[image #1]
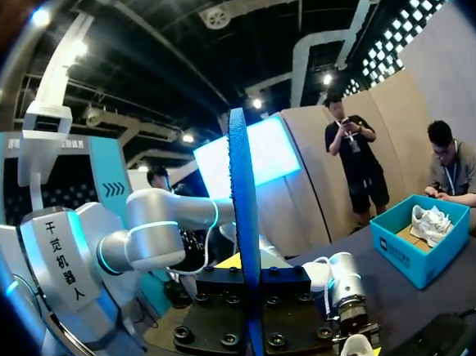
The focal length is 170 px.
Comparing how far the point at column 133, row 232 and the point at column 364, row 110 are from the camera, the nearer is the point at column 133, row 232.
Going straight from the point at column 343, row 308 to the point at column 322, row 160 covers 1.76 meters.
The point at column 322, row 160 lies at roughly 1.79 meters from the camera.
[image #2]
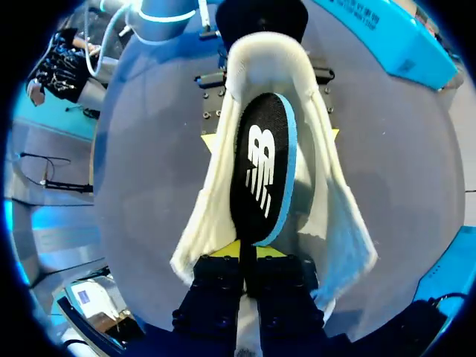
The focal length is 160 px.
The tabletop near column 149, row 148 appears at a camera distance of 0.19 meters.
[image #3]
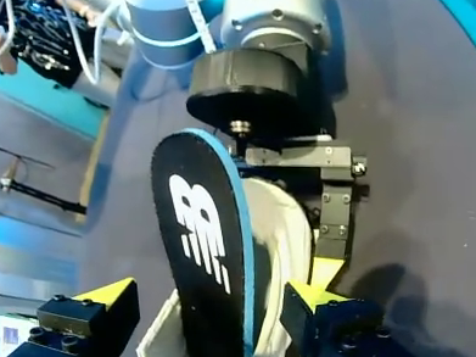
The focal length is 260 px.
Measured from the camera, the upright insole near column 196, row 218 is 0.12 meters away.
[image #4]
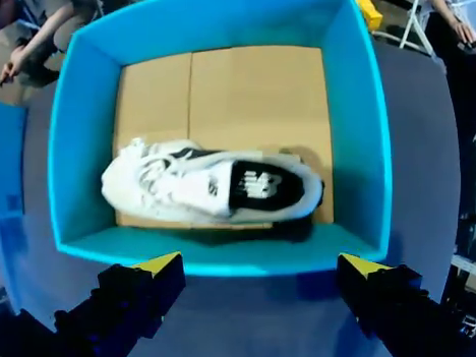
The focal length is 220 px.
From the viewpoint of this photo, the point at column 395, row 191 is 0.28 meters away.
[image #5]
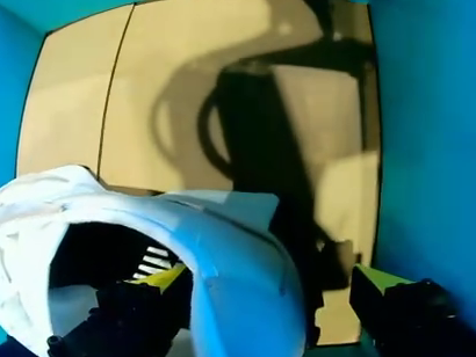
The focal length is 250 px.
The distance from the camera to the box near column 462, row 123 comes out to 0.07 meters.
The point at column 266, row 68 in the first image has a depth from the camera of 3.95 meters.
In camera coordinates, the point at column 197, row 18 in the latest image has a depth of 0.17 meters.
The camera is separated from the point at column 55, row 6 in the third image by 0.79 meters.
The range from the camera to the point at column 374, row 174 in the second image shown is 0.15 meters.
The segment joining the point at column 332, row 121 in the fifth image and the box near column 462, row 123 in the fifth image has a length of 0.09 meters.
